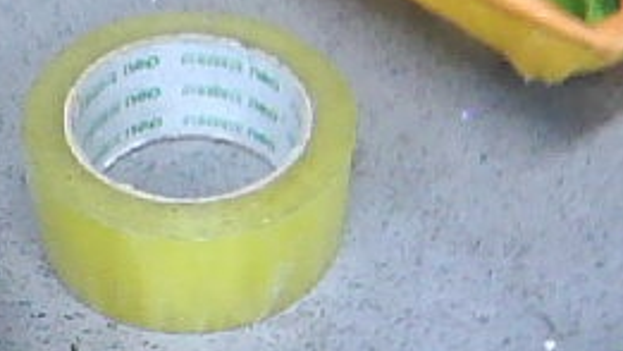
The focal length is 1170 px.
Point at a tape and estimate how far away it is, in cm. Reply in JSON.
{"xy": [223, 261], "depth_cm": 36.0}
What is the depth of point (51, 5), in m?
0.50
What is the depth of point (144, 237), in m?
0.35
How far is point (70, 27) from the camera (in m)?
0.49
